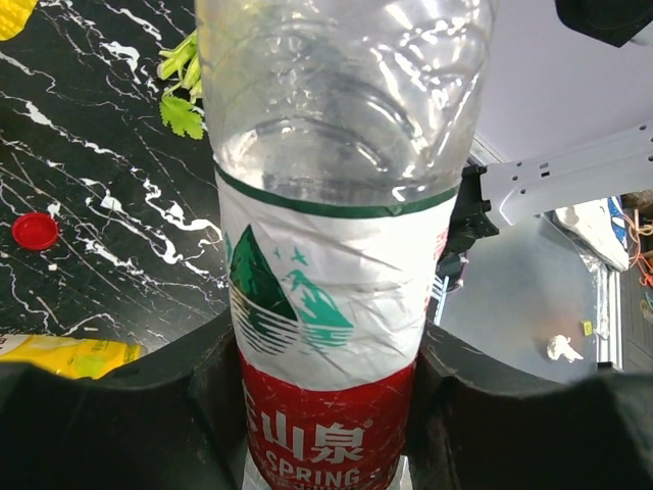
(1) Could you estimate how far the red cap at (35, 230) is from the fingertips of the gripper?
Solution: Roughly 329 millimeters.
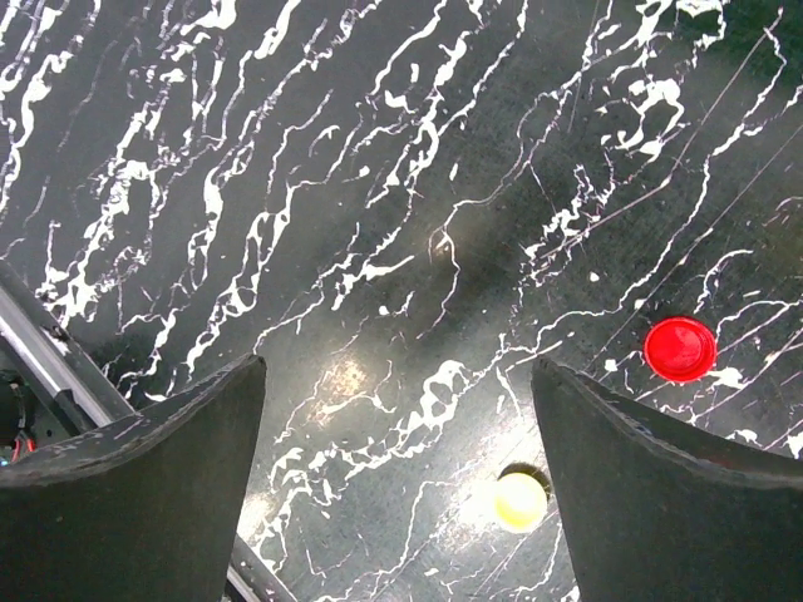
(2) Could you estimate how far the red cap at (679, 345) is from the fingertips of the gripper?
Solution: Roughly 174 millimeters.
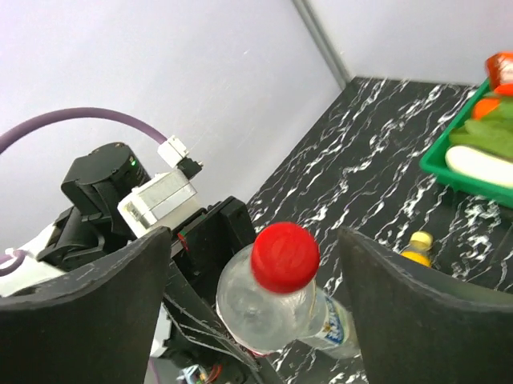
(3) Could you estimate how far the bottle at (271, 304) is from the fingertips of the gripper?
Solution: Roughly 52 millimeters.
